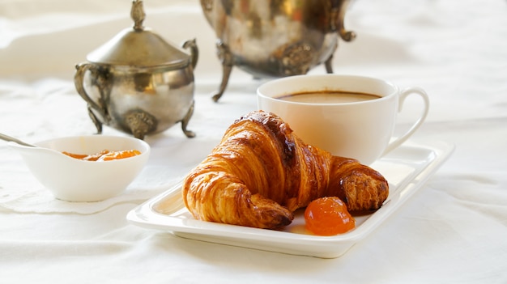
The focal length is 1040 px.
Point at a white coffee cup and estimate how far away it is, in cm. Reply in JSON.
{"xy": [342, 118], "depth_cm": 75.9}
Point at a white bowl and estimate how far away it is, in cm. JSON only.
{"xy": [82, 171], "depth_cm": 76.2}
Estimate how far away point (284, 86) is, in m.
0.821
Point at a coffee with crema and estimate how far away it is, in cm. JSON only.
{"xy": [328, 97], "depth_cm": 82.2}
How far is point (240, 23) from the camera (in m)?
1.037
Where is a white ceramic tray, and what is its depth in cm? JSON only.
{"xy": [295, 236], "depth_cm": 65.8}
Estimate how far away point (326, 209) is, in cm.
68.1
